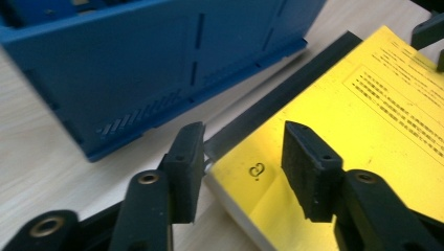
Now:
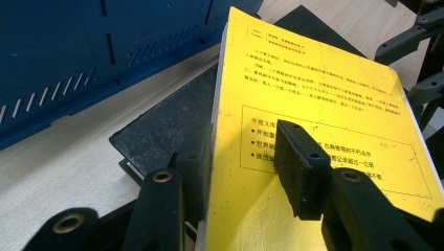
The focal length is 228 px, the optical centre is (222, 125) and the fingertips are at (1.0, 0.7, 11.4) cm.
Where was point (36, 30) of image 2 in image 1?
[152, 62]
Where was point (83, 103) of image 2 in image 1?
[164, 118]
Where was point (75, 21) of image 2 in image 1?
[178, 54]
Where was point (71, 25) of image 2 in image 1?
[174, 57]
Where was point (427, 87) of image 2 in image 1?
out of view
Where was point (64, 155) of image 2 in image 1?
[153, 159]
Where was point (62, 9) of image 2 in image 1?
[172, 46]
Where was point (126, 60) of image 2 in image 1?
[201, 82]
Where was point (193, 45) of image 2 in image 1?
[250, 68]
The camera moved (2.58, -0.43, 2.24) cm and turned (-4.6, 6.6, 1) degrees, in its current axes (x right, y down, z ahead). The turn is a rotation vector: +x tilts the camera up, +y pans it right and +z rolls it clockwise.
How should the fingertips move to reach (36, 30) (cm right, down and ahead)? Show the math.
Same point in image 1: (152, 62)
Lens distortion: small
With the camera's turn undone = (152, 62) rotated by (4.6, -6.6, -1) degrees = (118, 40)
Disparity in x = 118 - 36 = 82 px
Pixels from centre = 118 - 222 = -104 px
Depth = (focal length * move right - pixels from centre * move ahead) / disparity = (228 * 2.58 - (-104) * 2.24) / 82 = (588.24 - (-232.96)) / 82 = 821.2 / 82 = 10.0 cm
Right of the camera = (x - centre x) * depth / focal length = (36 - 222) * 10.0 / 228 = -8.2 cm
Down from the camera = (y - centre y) * depth / focal length = (30 - 125) * 10.0 / 228 = -4.2 cm
Offset = (right, down, depth) - fingertips = (-8.2, -4.2, 10.0) - (1.0, 0.7, 11.4) = (-9.2, -4.9, -1.4) cm
Is that point where the fingertips would close? no
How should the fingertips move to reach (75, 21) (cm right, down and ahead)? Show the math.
Same point in image 1: (178, 54)
Lens distortion: small
With the camera's turn undone = (178, 54) rotated by (4.6, -6.6, -1) degrees = (147, 32)
Disparity in x = 147 - 75 = 72 px
Pixels from centre = 147 - 222 = -75 px
Depth = (focal length * move right - pixels from centre * move ahead) / disparity = (228 * 2.58 - (-75) * 2.24) / 72 = (588.24 - (-168)) / 72 = 756.24 / 72 = 10.5 cm
Right of the camera = (x - centre x) * depth / focal length = (75 - 222) * 10.5 / 228 = -6.8 cm
Down from the camera = (y - centre y) * depth / focal length = (21 - 125) * 10.5 / 228 = -4.8 cm
Offset = (right, down, depth) - fingertips = (-6.8, -4.8, 10.5) - (1.0, 0.7, 11.4) = (-7.8, -5.5, -0.9) cm
Is that point where the fingertips would close? no
